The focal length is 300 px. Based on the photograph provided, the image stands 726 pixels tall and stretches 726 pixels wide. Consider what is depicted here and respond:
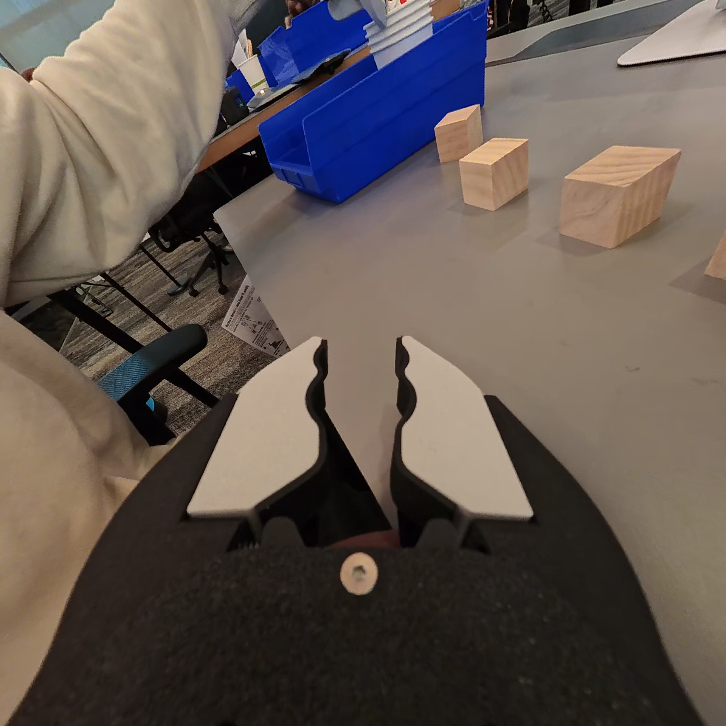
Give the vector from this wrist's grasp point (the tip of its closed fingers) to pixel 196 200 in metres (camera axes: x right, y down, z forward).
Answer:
(-1.064, -1.031, 1.803)

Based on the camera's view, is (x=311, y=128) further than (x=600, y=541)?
Yes

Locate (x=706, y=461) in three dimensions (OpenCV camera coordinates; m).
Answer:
(0.127, 0.037, 0.112)

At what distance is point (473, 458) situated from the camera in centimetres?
7.3

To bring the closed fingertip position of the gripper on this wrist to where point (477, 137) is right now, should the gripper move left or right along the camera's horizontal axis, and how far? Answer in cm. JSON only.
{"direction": "right", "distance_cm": 13.3}

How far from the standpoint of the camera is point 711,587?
94 mm

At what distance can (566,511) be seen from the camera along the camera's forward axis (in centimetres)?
6.2

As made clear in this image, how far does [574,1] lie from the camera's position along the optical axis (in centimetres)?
204.8

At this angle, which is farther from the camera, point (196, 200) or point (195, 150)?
point (196, 200)

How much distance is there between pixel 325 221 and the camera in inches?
15.81

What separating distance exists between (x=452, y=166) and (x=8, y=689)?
1.714ft

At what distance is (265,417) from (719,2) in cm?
62.0

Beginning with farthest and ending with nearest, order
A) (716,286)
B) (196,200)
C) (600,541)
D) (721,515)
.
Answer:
(196,200)
(716,286)
(721,515)
(600,541)

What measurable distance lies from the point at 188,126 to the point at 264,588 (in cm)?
43.9

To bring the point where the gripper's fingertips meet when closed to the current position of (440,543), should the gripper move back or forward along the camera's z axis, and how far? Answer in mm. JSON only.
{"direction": "back", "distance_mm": 87}

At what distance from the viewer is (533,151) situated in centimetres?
30.6

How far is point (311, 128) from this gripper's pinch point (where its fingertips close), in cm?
33.3

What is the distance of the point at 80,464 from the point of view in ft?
0.714

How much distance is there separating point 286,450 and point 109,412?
297 millimetres

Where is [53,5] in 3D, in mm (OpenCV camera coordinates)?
(-3089, -3572, 3040)

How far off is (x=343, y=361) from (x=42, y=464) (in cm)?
20.5

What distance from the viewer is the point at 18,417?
200 millimetres

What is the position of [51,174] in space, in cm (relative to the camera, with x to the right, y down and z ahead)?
(-27.5, -16.6, 26.9)

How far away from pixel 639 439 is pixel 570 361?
4.6cm

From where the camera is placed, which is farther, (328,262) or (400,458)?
(328,262)

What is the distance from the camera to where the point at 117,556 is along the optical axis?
55mm

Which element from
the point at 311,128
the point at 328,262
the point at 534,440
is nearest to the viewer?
the point at 534,440
